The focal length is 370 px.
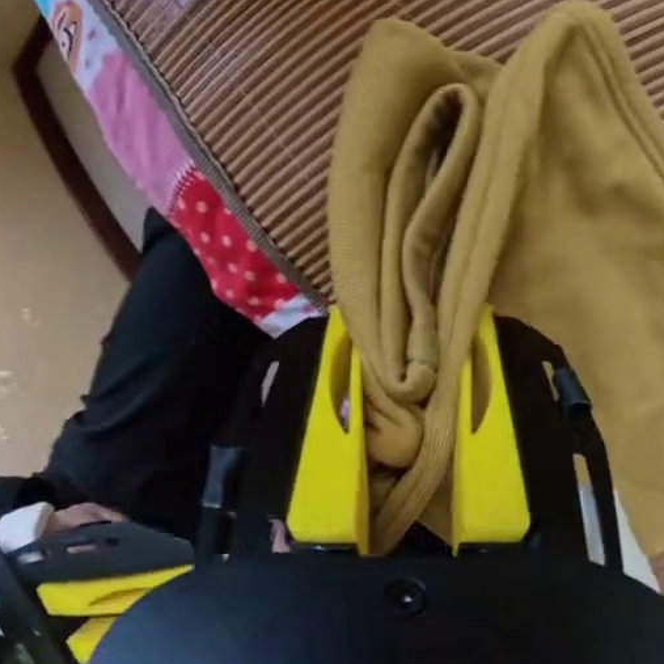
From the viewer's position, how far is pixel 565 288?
12.3 cm

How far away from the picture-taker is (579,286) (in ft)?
0.40

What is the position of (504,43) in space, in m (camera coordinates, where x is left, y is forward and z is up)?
(-0.057, 0.096, 0.104)

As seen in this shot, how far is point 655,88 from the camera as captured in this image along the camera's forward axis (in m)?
0.08

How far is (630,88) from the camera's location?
0.08 meters

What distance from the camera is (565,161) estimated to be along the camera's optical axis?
0.10 metres

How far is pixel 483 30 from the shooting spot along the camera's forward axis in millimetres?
96

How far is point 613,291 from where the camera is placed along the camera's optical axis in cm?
11.7

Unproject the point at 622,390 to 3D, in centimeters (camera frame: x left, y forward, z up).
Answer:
(-13.2, 13.2, -2.9)

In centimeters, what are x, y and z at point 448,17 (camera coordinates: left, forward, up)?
(-3.7, 9.8, 11.4)

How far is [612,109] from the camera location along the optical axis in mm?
90

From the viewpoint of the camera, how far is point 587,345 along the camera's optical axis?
0.423 ft
